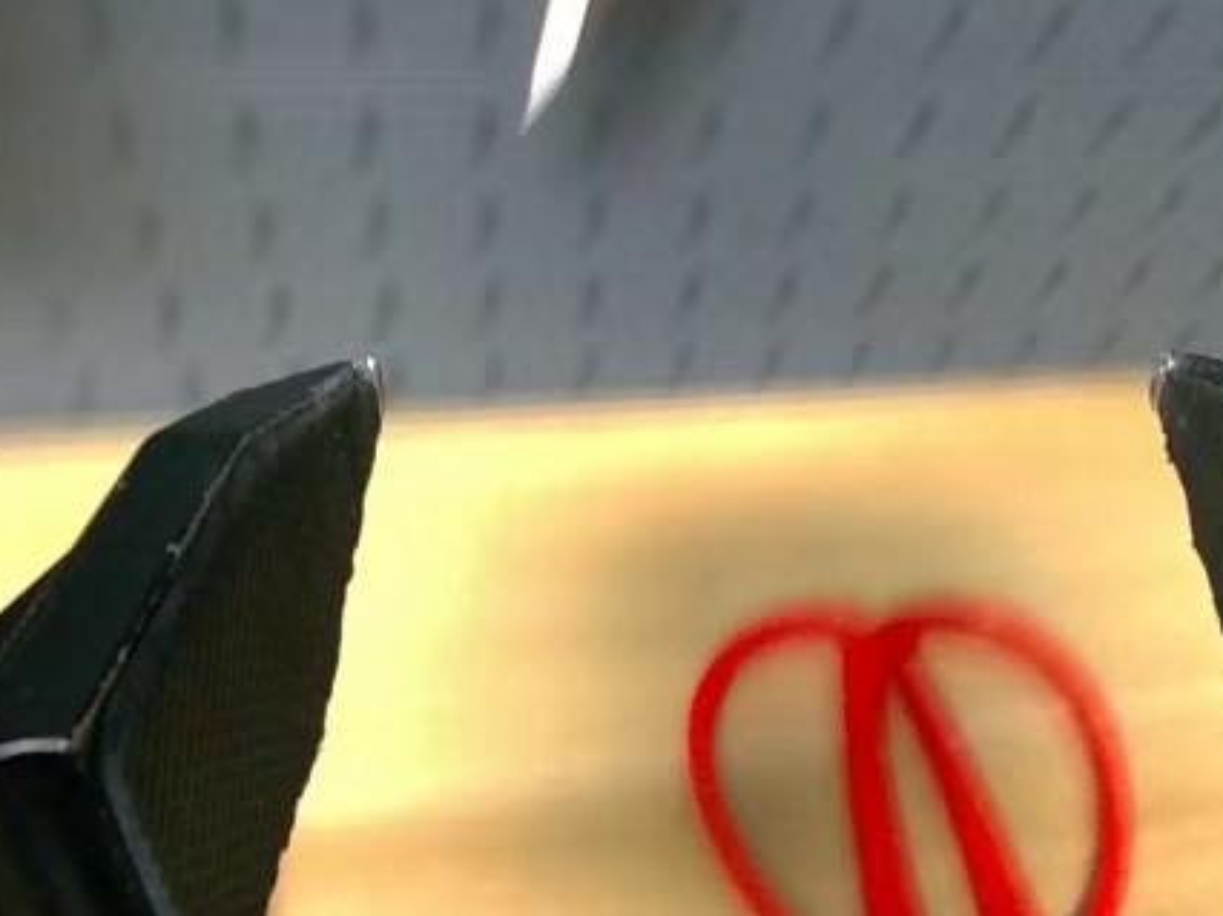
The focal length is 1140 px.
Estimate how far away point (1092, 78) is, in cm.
27.9
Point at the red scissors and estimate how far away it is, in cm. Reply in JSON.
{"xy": [882, 667], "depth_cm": 26.2}
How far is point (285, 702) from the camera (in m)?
0.079
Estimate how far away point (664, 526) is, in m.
0.282
